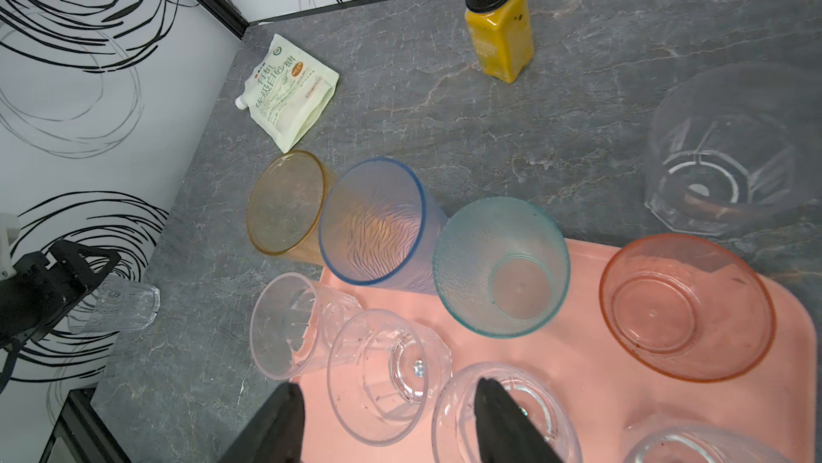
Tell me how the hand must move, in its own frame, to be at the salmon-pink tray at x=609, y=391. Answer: Right 16.6 cm; down 13.5 cm; forward 9.7 cm
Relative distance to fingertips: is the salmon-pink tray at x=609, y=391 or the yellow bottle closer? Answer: The salmon-pink tray
